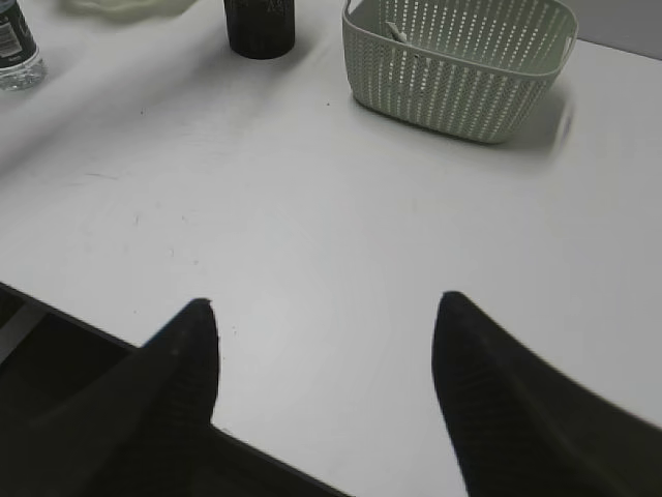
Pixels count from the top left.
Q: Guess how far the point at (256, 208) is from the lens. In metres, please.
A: 0.436
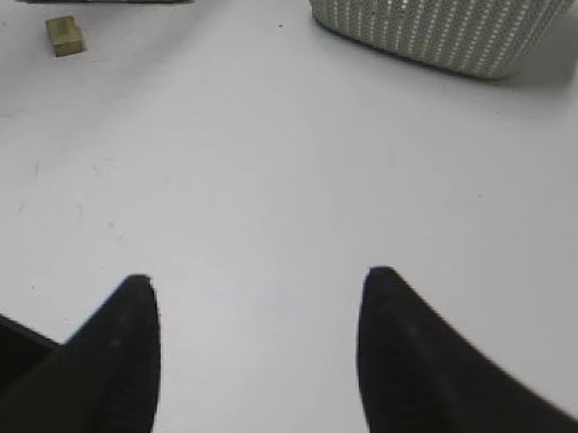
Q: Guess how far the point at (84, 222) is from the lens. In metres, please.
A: 0.400
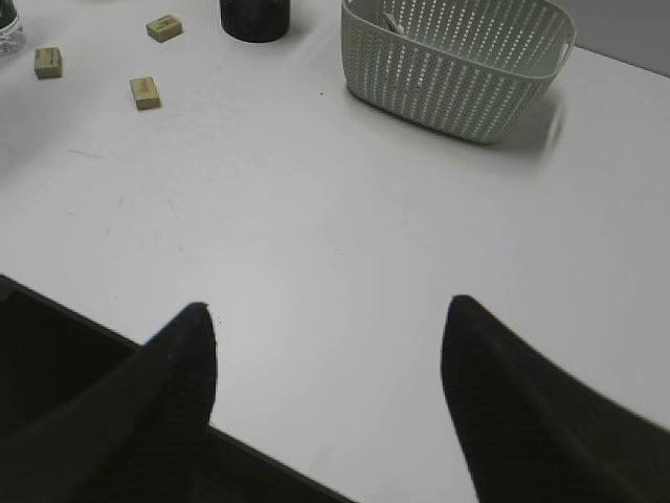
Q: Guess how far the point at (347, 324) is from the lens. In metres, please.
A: 0.369
